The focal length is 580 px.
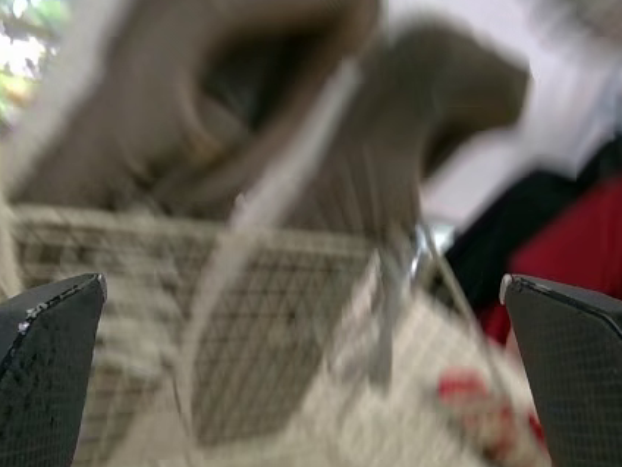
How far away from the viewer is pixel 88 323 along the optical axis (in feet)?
0.302

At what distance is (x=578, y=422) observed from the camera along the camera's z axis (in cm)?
8.4

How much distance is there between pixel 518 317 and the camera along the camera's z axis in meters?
0.104

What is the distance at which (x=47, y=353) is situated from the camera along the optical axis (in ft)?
0.241

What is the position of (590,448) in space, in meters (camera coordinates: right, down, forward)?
(0.038, 0.029, 0.081)

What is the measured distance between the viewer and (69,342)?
8.3cm

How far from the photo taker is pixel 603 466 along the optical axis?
78 millimetres

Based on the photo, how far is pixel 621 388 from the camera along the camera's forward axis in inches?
2.96

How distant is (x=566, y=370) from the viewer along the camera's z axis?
0.286ft

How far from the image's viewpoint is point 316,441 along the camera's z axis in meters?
0.404

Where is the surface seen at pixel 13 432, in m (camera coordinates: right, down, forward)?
(-0.034, 0.023, 0.063)
